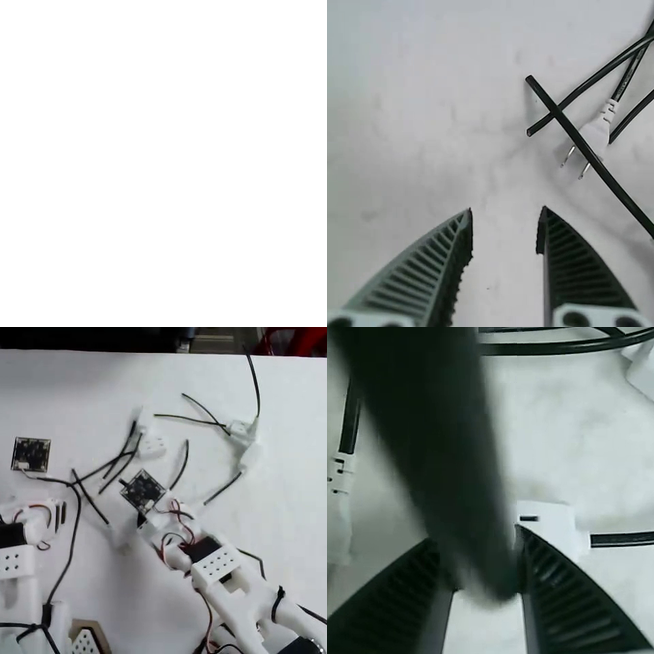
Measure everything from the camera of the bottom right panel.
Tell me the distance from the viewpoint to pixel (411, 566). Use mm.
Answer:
Around 110 mm
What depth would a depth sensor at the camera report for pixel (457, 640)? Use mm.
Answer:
Around 165 mm
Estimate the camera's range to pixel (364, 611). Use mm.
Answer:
Around 94 mm
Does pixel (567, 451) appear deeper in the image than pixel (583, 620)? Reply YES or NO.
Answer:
YES
